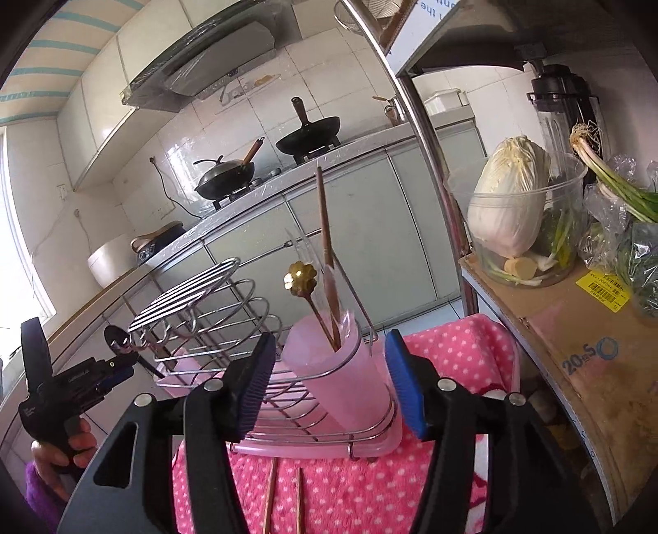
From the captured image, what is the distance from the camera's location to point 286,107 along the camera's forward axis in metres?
1.191

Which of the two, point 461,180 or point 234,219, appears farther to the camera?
point 234,219

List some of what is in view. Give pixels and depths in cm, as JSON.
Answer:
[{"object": "pink tray", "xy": [321, 450], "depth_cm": 22.2}, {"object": "pink dotted cloth", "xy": [444, 345], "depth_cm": 30.2}]

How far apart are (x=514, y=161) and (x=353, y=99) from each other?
3.961 ft

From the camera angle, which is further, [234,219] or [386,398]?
[234,219]

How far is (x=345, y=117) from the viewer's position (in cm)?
121.2

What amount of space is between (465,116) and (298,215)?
73.6 centimetres

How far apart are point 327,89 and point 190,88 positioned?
79.2 cm

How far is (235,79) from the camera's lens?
1091 millimetres

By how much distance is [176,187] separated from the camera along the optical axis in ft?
4.518

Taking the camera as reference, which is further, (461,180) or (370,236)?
(370,236)

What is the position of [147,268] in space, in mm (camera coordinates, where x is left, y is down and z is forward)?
(876, -10, 982)

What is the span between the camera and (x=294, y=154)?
1.052 m

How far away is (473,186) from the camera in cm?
35.0

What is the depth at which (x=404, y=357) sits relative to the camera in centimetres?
10.1

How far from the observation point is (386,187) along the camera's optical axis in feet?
2.764

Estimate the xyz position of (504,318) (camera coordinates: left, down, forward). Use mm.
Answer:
(-238, 65, 282)

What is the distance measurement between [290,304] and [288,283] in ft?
2.900
